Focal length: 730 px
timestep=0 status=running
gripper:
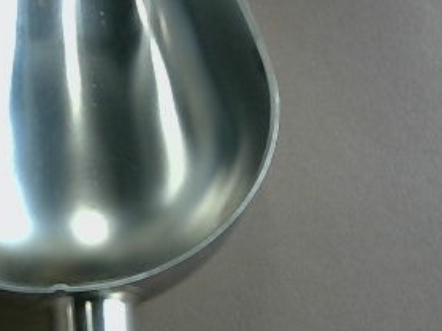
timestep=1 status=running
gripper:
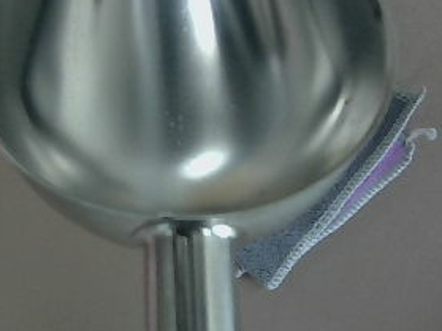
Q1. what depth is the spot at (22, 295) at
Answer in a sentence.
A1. I'd say 378 mm.

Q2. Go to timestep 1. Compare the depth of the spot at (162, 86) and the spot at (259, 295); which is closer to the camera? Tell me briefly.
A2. The spot at (162, 86), by the look of it.

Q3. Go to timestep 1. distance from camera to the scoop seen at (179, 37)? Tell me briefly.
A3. 128 mm.

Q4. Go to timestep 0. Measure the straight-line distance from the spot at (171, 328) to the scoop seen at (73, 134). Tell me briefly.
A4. approx 58 mm

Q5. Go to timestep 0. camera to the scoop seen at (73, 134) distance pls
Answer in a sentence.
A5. The scoop seen at (73, 134) sits about 194 mm away.

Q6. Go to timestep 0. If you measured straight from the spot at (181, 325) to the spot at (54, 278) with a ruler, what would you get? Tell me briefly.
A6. Approximately 39 mm.

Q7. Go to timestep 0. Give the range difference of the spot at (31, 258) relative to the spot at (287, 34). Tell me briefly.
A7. -48 mm, approximately.

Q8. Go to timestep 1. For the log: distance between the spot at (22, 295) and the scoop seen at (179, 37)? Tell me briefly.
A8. Around 284 mm, point to point.

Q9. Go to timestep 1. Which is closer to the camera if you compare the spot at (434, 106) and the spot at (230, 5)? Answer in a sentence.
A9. The spot at (230, 5) is closest.

